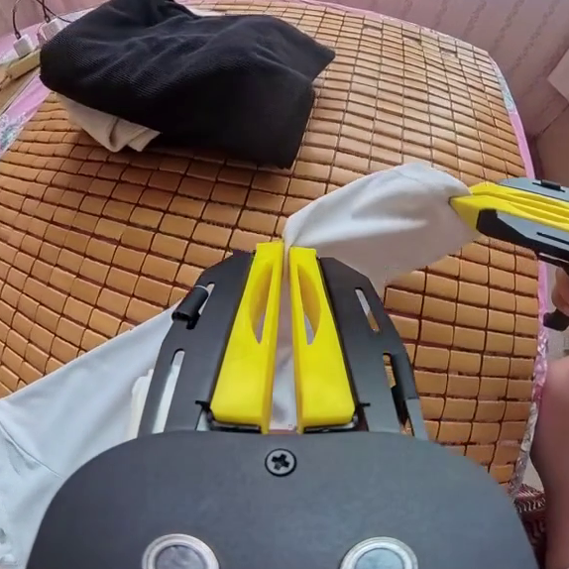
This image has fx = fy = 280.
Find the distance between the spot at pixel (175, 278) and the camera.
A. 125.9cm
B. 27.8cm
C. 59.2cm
B
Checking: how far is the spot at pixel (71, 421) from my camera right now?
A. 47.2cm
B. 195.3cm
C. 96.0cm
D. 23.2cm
D
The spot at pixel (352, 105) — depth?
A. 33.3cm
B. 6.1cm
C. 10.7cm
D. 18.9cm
A
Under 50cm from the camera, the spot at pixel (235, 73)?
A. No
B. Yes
B
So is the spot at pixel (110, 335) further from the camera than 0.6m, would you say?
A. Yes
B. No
B
